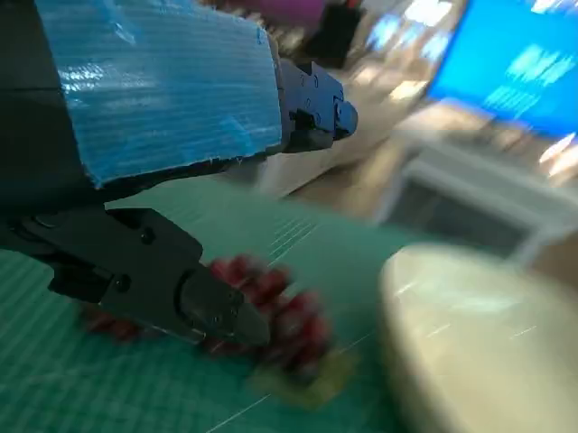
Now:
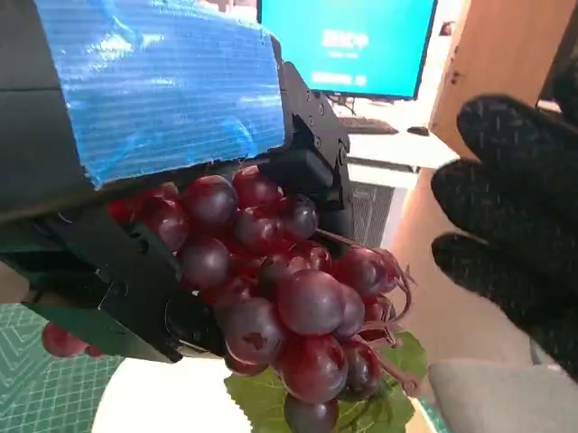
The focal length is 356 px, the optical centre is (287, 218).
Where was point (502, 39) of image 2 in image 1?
out of view
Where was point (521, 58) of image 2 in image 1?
out of view
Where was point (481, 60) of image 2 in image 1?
out of view
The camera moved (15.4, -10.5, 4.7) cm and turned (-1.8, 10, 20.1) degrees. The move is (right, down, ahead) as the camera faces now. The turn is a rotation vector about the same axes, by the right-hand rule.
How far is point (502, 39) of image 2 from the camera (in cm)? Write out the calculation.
Match in image 1: out of view, so can't triangulate
Estimated depth ≈ 295.3 cm
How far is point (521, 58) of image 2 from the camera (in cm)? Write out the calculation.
Match in image 1: out of view, so can't triangulate
Estimated depth ≈ 288.6 cm
